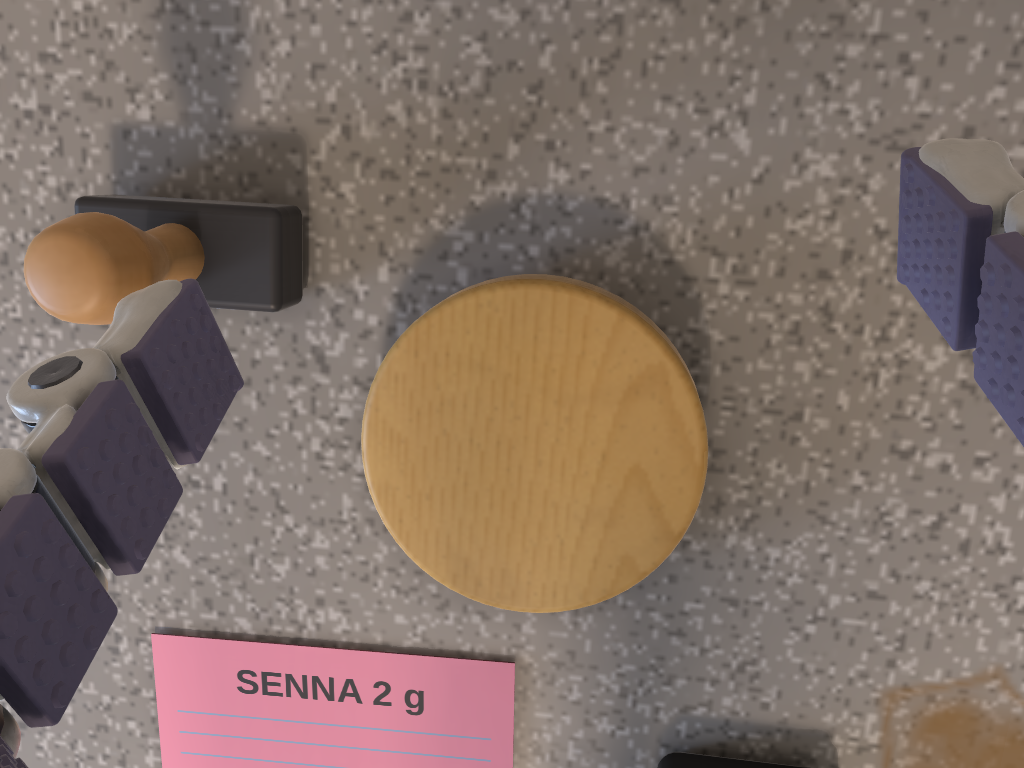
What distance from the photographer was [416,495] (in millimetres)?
261

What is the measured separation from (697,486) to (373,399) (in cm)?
9.5

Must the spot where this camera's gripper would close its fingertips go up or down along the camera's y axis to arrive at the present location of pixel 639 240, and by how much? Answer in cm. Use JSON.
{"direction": "up", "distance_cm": 2.5}

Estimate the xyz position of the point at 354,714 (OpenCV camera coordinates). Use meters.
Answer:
(-0.054, 0.114, 0.308)

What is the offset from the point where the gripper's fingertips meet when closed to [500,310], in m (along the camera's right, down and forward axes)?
(-0.008, -0.003, 0.097)

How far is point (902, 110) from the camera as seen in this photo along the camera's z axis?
245 millimetres

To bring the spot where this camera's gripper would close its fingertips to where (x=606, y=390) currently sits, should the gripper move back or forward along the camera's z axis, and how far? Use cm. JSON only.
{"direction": "forward", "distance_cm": 9.9}

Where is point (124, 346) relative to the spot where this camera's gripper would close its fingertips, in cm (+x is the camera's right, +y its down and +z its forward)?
(-6.3, 1.2, -1.5)

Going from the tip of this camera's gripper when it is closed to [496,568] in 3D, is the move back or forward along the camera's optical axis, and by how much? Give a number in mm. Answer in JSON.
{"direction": "forward", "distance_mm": 115}

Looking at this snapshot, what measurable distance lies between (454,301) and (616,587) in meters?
0.095

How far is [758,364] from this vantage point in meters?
0.266

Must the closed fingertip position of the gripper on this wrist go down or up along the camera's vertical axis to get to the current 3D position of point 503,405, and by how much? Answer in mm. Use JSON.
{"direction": "down", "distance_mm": 23}

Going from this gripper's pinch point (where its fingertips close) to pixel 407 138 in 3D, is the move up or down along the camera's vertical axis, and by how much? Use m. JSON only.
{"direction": "up", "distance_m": 0.055}

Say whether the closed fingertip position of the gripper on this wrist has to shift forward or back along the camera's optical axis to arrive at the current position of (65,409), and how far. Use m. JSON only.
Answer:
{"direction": "back", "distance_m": 0.026}

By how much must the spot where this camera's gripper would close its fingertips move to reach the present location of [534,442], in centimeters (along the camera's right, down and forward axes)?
(0.2, 3.4, 10.5)

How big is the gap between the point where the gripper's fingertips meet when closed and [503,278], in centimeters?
10.4

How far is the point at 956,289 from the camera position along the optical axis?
0.402ft

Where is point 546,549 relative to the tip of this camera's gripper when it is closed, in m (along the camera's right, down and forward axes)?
(0.005, 0.066, 0.112)

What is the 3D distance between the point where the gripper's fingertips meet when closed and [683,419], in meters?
0.110

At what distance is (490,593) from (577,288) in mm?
94
